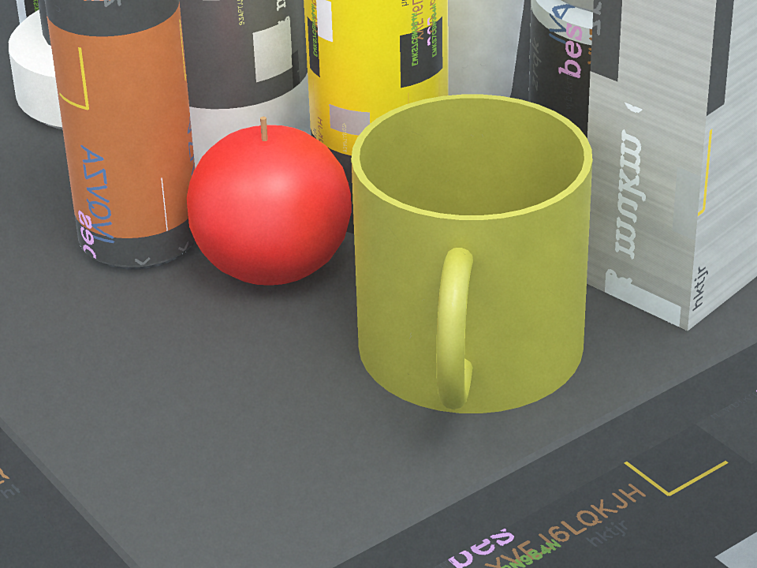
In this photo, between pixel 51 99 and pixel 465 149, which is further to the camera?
pixel 51 99

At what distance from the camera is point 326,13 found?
0.769 m

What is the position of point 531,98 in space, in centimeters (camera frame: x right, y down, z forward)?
(7.0, -8.6, 87.2)

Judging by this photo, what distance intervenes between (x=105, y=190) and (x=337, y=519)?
0.619 ft

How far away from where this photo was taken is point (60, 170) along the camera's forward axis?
875 millimetres

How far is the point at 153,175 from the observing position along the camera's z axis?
779mm

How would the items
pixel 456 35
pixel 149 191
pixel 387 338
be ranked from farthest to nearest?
pixel 456 35, pixel 149 191, pixel 387 338

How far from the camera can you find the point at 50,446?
2.340 feet

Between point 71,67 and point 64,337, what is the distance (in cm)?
10.9

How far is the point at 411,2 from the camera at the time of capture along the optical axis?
0.762 meters

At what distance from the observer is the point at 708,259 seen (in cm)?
75.0

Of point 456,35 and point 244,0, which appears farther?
point 456,35

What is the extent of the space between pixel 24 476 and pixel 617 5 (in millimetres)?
287

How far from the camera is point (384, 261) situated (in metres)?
0.700

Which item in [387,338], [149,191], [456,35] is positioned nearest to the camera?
[387,338]

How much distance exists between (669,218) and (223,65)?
8.34 inches

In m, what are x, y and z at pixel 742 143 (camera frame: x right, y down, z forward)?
(0.141, -0.054, 0.734)

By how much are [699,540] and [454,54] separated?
863 millimetres

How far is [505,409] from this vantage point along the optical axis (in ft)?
2.375

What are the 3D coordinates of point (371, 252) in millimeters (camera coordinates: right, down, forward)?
(-3, -12, 706)

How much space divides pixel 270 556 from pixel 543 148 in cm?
19.7

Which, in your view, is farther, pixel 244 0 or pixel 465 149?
pixel 244 0

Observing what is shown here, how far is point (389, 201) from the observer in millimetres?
683
